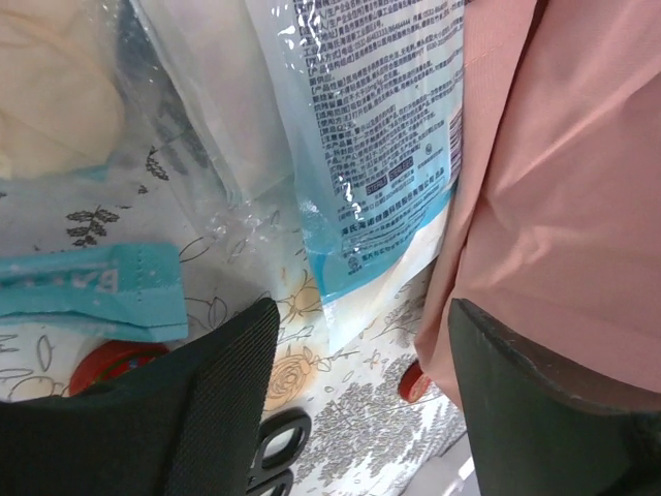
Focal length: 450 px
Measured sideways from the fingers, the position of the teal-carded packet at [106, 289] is 0.058 m left.
